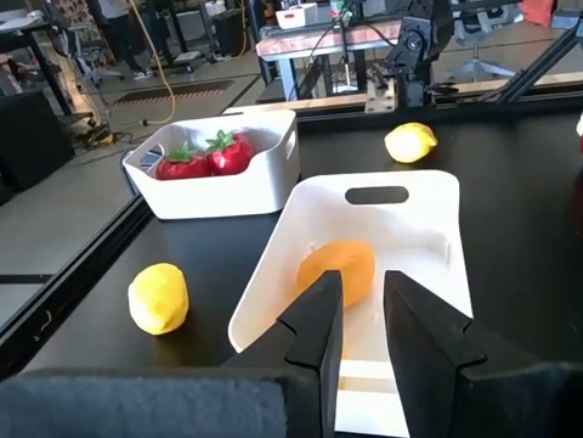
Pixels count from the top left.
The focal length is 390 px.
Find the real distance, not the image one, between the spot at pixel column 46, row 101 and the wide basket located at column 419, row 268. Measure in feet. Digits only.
12.6
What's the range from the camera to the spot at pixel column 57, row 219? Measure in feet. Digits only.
8.6
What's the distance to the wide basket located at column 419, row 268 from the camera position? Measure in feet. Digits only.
1.1
